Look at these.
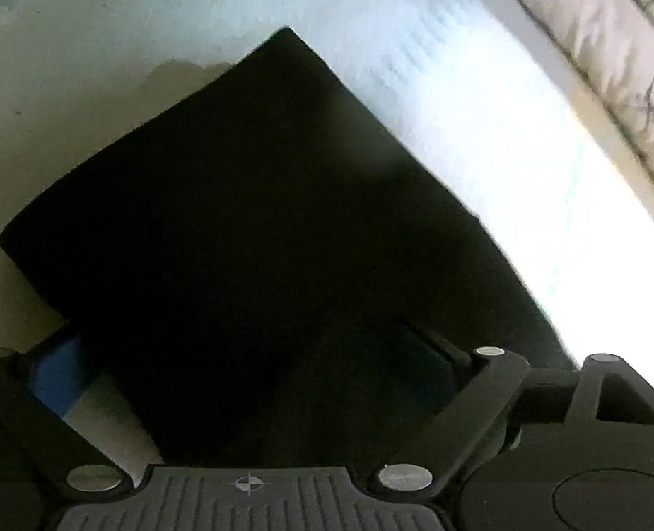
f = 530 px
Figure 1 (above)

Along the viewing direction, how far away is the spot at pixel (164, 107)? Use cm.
17.0 cm
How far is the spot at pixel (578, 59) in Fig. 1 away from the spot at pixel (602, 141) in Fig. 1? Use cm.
8.5 cm
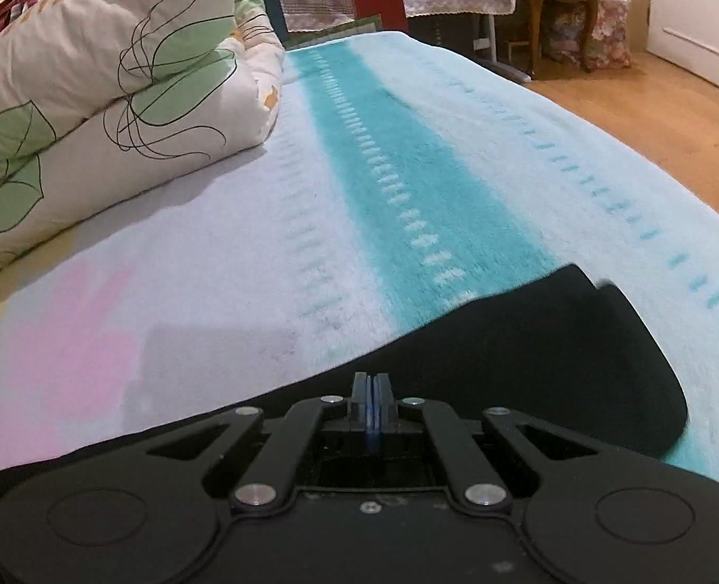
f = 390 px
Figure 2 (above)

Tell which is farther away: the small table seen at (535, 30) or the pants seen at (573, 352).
the small table
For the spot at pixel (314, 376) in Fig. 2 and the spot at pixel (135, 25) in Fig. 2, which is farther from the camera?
the spot at pixel (135, 25) in Fig. 2
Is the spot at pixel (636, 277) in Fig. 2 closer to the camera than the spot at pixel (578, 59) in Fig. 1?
yes
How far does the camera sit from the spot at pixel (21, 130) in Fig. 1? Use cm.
13.4 cm
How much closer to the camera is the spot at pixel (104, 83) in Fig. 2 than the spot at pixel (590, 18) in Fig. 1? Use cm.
8.3 cm
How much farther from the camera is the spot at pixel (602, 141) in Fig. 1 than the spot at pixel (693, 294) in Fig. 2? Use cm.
25.0 cm
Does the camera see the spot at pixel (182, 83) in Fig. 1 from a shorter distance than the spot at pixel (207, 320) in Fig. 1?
no
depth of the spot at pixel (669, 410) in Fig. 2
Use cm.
14.2 cm
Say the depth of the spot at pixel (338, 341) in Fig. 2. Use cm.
21.9 cm
